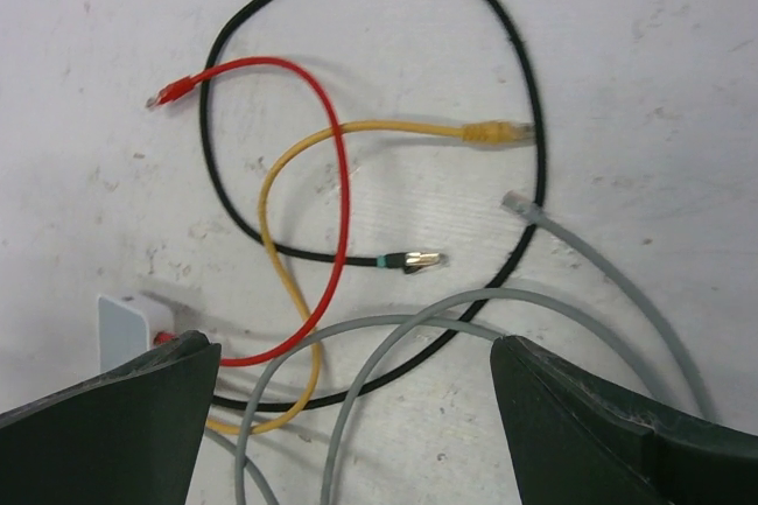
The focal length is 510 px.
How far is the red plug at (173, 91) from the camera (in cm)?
42.8
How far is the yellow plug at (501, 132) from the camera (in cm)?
30.9
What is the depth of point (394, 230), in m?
0.348
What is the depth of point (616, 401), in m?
0.090
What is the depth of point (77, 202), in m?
0.467
